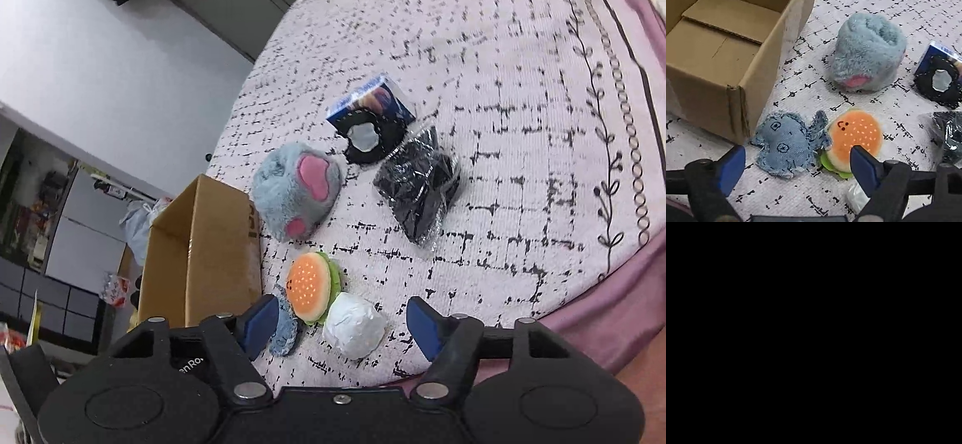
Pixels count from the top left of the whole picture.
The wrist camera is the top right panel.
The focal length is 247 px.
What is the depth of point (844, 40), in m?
0.242
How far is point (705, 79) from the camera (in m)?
0.136
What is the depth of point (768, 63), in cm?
17.7
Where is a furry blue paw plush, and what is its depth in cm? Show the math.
Location: (867, 52)
Edge pixels: (834, 43), (900, 63)
Size in pixels = sqrt((900 - 834)^2 + (63 - 43)^2) = 69 px
True size: about 7.0 cm
Depth = focal length * true size / size in pixels = 247 * 7.0 / 69 = 25.1 cm
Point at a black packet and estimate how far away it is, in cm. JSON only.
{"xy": [956, 135], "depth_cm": 20.8}
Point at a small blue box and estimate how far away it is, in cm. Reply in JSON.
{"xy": [927, 56], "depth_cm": 27.1}
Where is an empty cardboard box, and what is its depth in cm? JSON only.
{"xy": [708, 29], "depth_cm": 27.9}
